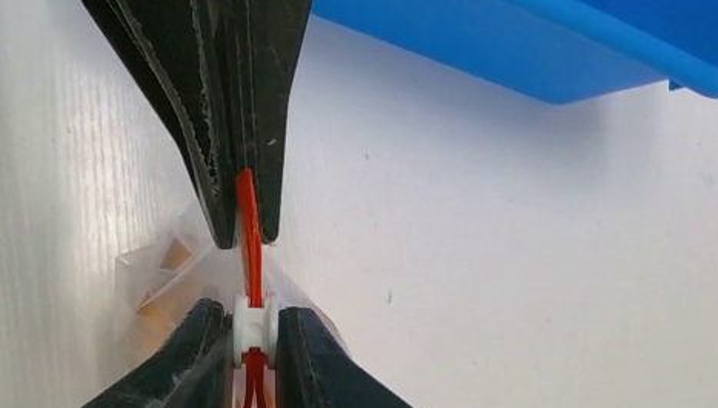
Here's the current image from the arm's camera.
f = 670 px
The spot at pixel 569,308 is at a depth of 0.489 m.
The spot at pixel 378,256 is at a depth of 0.422 m.
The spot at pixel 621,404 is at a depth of 0.494 m.
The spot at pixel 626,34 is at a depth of 0.379 m.
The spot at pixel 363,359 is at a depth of 0.402 m.
